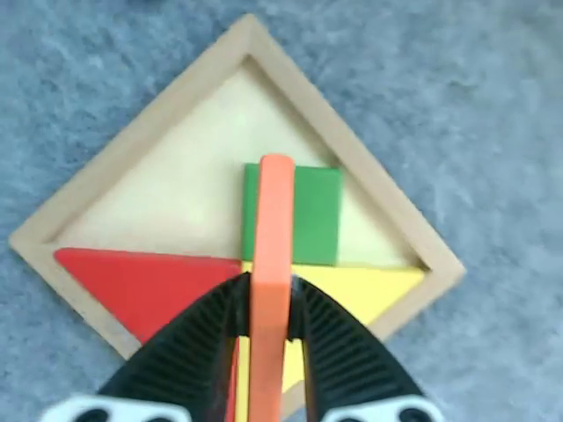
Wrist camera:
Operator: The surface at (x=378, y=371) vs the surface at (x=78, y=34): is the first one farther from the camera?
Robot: No.
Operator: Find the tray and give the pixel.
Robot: (x=142, y=132)
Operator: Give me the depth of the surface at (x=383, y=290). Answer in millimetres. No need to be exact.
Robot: 149 mm.
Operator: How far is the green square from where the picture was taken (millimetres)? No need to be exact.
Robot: 143 mm.
